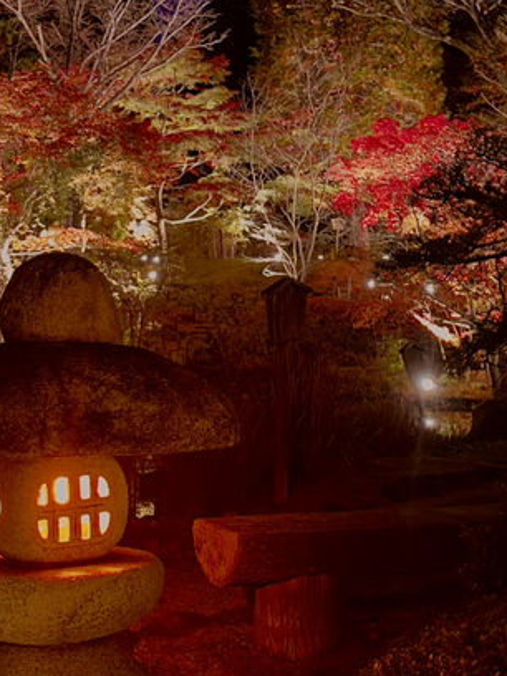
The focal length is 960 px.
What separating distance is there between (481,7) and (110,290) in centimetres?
1432

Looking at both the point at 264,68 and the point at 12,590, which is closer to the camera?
the point at 12,590

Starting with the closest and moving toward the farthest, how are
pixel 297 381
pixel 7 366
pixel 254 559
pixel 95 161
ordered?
1. pixel 7 366
2. pixel 254 559
3. pixel 297 381
4. pixel 95 161

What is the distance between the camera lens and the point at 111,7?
13.3 meters

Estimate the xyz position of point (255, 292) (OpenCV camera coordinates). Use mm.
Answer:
(35, -848, 17756)

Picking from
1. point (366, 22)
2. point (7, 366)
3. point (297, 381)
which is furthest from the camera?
point (366, 22)

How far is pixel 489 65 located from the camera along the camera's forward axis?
574 inches

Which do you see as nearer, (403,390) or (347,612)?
(347,612)

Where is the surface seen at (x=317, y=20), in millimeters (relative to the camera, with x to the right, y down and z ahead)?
(1175, -5788, 17285)

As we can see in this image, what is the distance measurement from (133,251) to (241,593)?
405 inches

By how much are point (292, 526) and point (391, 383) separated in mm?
8766

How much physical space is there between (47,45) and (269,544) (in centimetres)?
1167

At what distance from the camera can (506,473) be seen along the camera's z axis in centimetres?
674

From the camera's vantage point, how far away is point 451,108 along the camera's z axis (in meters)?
17.8

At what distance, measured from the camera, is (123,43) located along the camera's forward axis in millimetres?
13273

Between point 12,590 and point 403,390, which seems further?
point 403,390

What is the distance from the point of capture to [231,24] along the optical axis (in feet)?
75.4

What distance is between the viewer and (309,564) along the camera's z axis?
4.15 meters

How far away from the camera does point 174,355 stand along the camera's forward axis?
9.10 m

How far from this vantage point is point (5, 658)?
9.00ft

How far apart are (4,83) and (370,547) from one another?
28.4ft

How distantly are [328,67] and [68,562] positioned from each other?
15206mm

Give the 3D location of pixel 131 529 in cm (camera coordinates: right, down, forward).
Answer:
(-74, 114, 590)
